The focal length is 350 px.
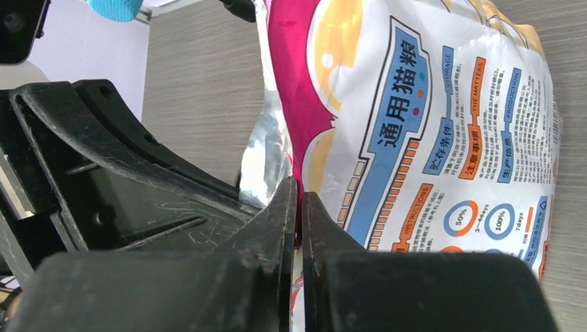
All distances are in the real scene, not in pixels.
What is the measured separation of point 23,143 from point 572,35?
1.404 ft

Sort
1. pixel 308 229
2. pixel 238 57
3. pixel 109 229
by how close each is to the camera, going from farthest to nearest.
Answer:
pixel 238 57 → pixel 109 229 → pixel 308 229

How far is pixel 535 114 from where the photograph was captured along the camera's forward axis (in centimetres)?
21.1

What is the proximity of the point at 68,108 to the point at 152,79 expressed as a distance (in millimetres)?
672

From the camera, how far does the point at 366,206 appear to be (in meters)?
0.161

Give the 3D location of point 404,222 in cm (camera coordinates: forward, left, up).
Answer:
(17.6, -5.7, -2.9)

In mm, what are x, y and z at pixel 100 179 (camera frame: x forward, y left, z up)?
(153, 84, -6)

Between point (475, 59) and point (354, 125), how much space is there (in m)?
0.091

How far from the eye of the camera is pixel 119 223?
0.519 feet

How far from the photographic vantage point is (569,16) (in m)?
0.315

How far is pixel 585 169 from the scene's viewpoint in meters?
0.304

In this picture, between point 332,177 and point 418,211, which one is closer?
point 332,177

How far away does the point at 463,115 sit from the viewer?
0.586ft

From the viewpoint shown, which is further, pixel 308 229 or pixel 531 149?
pixel 531 149

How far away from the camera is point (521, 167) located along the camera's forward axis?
20.9 cm

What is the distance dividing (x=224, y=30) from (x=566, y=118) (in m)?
0.531

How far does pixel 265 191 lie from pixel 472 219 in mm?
127

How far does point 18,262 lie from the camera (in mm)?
143

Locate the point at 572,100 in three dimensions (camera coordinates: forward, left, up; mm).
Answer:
(311, -264, 62)

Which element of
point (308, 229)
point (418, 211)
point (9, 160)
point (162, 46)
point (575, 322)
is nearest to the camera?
point (308, 229)

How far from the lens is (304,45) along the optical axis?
0.137 meters

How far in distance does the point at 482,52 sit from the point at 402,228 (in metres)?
0.107

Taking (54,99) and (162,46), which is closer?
(54,99)
